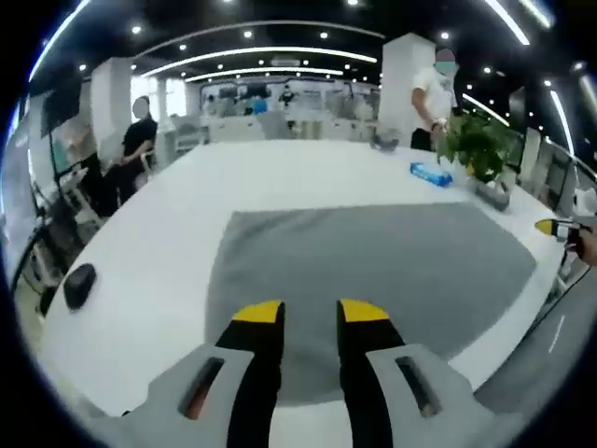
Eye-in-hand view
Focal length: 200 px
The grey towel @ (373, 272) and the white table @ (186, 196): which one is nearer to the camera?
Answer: The grey towel
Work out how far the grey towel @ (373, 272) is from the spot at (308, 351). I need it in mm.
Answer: 145 millimetres
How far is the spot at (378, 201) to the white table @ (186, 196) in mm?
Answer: 475 millimetres
